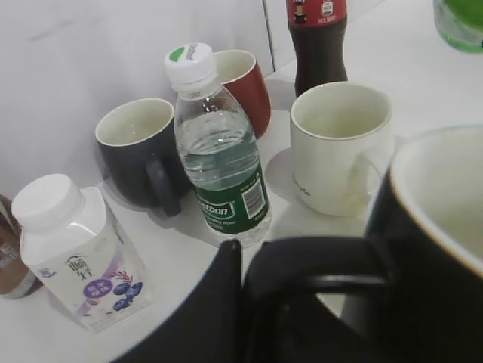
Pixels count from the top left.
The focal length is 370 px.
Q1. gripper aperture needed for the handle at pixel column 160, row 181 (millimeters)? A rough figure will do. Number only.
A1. 15

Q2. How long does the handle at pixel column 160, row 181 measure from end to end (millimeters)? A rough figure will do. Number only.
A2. 55

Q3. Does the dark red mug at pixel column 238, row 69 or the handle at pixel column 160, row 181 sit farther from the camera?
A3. dark red mug

